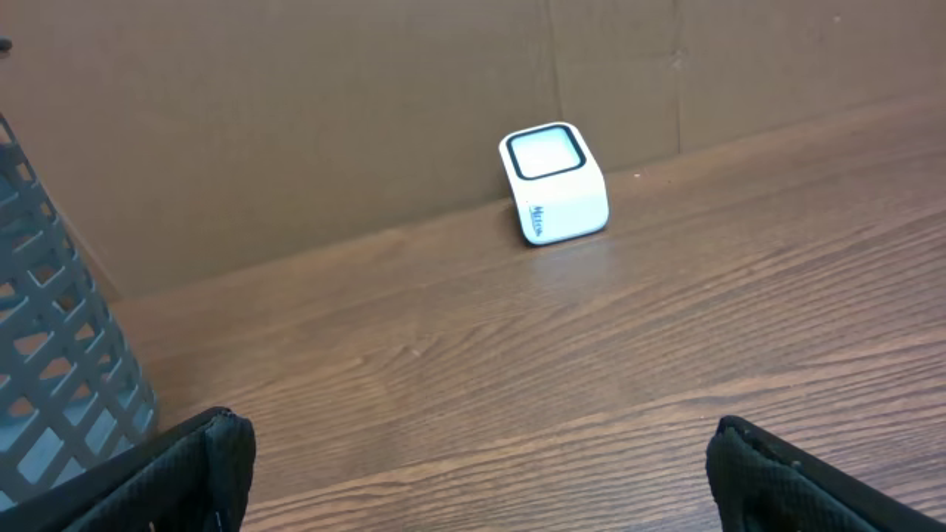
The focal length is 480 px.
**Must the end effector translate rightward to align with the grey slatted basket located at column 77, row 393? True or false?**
False.

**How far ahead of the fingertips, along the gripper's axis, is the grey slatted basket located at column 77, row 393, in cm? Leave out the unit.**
14.5

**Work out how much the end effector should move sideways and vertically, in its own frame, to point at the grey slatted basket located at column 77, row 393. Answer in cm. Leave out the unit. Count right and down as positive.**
(-23.2, 11.6)

